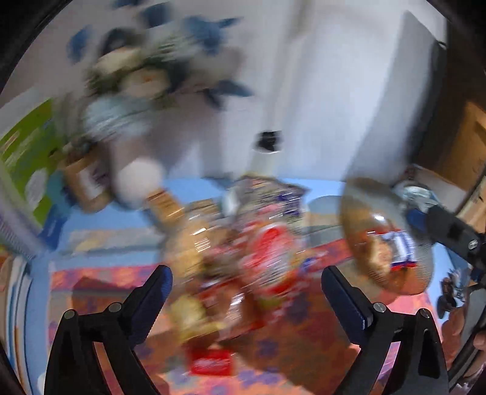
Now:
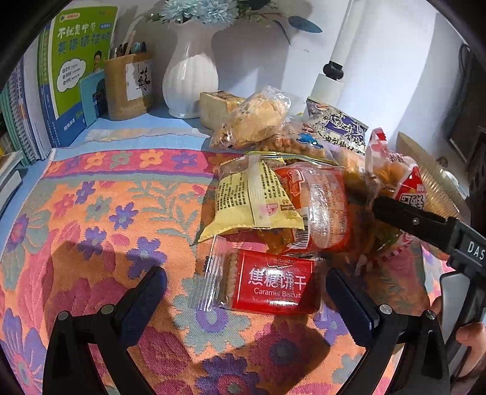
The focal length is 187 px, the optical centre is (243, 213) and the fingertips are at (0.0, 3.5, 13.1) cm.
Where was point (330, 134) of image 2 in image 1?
[264, 216]
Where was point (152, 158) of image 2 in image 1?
[125, 276]
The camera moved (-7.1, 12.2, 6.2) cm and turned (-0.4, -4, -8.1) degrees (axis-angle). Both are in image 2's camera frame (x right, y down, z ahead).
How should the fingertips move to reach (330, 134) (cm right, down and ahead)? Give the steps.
In image 1: (264, 216)
Lens distortion: too large to triangulate
Estimated depth ≈ 21.8 cm
Right of the camera ≈ 11.8 cm
Down from the camera ≈ -10.7 cm
From the fingertips = (right, down, depth) - fingertips = (11.8, -10.7, 21.8) - (0.0, 3.5, 13.1) = (11.8, -14.2, 8.7) cm
Between the fingers? no
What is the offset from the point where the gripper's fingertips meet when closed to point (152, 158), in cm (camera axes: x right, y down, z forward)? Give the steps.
In image 1: (125, 276)
Lens distortion: too large to triangulate
Estimated depth ≈ 16.8 cm
Right of the camera ≈ -9.4 cm
Down from the camera ≈ -5.6 cm
From the fingertips = (right, down, depth) - fingertips = (-9.4, -5.6, 16.8) - (0.0, 3.5, 13.1) = (-9.4, -9.1, 3.7) cm
Between the fingers? no
